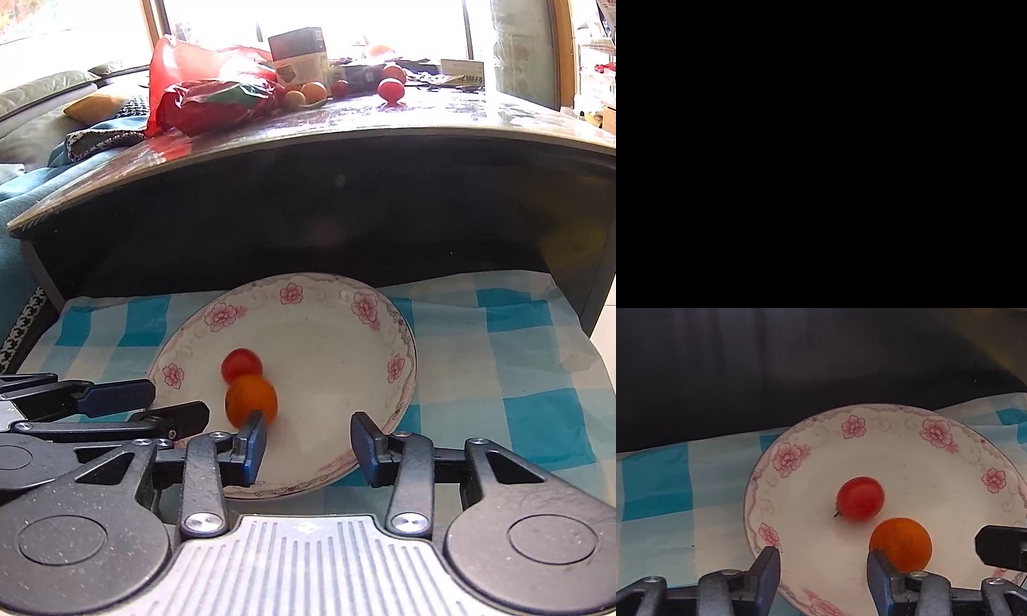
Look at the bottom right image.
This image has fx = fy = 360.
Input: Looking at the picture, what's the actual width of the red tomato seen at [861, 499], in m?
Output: 0.030 m
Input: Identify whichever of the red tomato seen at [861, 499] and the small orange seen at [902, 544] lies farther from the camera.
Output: the red tomato
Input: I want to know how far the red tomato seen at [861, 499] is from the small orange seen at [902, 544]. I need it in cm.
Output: 4.6 cm
